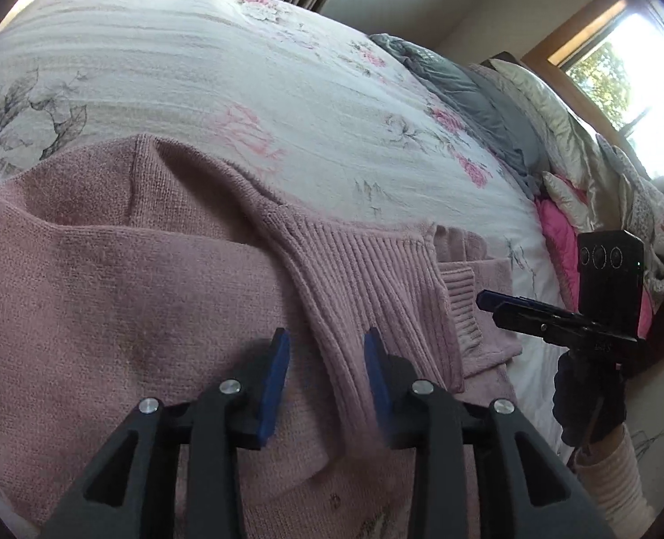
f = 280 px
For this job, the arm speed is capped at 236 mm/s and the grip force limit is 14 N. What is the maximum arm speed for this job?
The arm speed is capped at 236 mm/s.
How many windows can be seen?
One.
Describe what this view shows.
A dusty pink knitted garment with ribbed edges lies on a bed covered with a white floral sheet. Black gripper jaws with blue tips reach in from the bottom, and another black device is held by a gloved hand at the right. Rumpled bedding and a bright window are in the background.
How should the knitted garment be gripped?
Gently, by a thick fold, without snagging the knit.
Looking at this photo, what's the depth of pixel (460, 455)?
~0.050 meters
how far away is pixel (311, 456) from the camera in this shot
~0.112 meters
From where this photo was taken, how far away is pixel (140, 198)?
~0.104 meters
